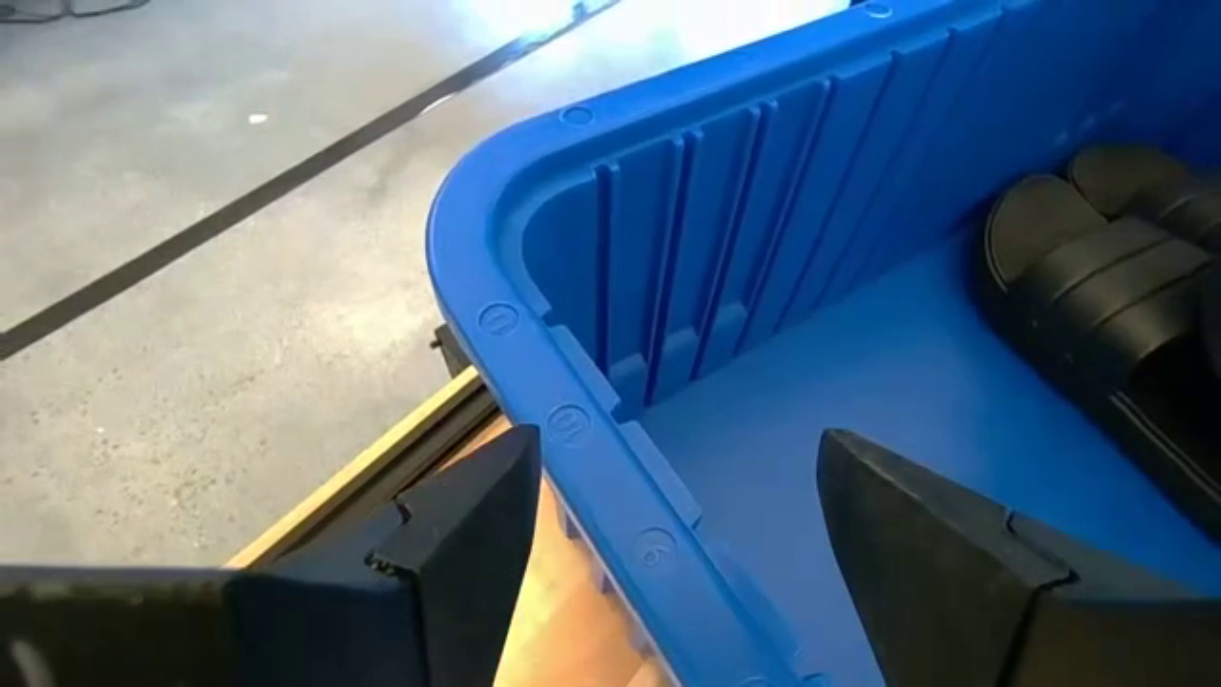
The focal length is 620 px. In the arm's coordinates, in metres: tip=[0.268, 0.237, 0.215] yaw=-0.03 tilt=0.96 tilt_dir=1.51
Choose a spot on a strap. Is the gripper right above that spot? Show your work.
Strap: at (1109, 294)
Going straight down, the gripper lands at: (664, 487)
Gap right in the picture ≈ 0.207 m
Gap up in the picture ≈ 0.124 m
Picture right, in the arm's axes = (cos(yaw), sin(yaw)) = (cos(-0.03), sin(-0.03)) = (1.000, -0.030)
Picture up, in the arm's axes = (-sin(yaw), cos(yaw)) = (0.030, 1.000)
Move = gap right × picture right + gap up × picture up = 0.207 × (1.000, -0.030) + 0.124 × (0.030, 1.000) = (0.211, 0.118) m
Target = tip + move = (0.268, 0.237) + (0.211, 0.118) = (0.479, 0.355) m
Length of the move = √(0.211² + 0.118²) = 0.242 m
Lined up (within 0.02 m)? 0.242 ≥ 0.02, so no
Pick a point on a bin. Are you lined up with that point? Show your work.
Bin: at (701, 237)
Going straight down, the gripper lands at: (664, 487)
Gap right in the picture ≈ 0.021 m
Gap up in the picture ≈ 0.106 m
Picture right, in the arm's axes = (cos(yaw), sin(yaw)) = (cos(-0.03), sin(-0.03)) = (1.000, -0.030)
Picture up, in the arm's axes = (-sin(yaw), cos(yaw)) = (0.030, 1.000)
Move = gap right × picture right + gap up × picture up = 0.021 × (1.000, -0.030) + 0.106 × (0.030, 1.000) = (0.024, 0.105) m
Target = tip + move = (0.268, 0.237) + (0.024, 0.105) = (0.292, 0.342) m
Length of the move = √(0.024² + 0.105²) = 0.108 m
Lined up (within 0.02 m)? 0.108 ≥ 0.02, so no
